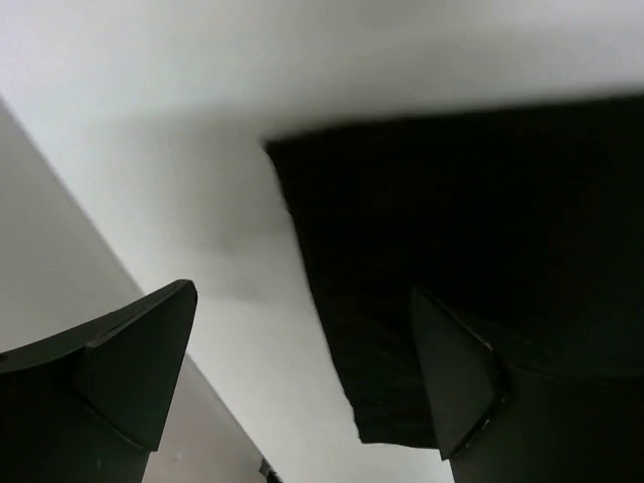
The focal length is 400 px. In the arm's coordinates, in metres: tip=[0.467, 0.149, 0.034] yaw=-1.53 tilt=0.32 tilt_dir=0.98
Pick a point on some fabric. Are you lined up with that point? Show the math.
Fabric: at (446, 203)
Going straight down, the gripper lands at: (309, 266)
Error right in the picture ~ 0.046 m
Error up in the picture ~ 0.040 m
Picture right, in the arm's axes = (cos(yaw), sin(yaw)) = (cos(-1.53), sin(-1.53)) = (0.041, -0.999)
Picture up, in the arm's axes = (-sin(yaw), cos(yaw)) = (0.999, 0.041)
Move = error right * picture right + error up * picture up = 0.046 * (0.041, -0.999) + 0.040 * (0.999, 0.041) = (0.042, -0.044) m
Target = tip + move = (0.467, 0.149) + (0.042, -0.044) = (0.509, 0.105) m
Distance to move = sqrt(0.042**2 + (-0.044)**2) = 0.061 m
Lined up (within 0.02 m)? 0.061 >= 0.02, so no
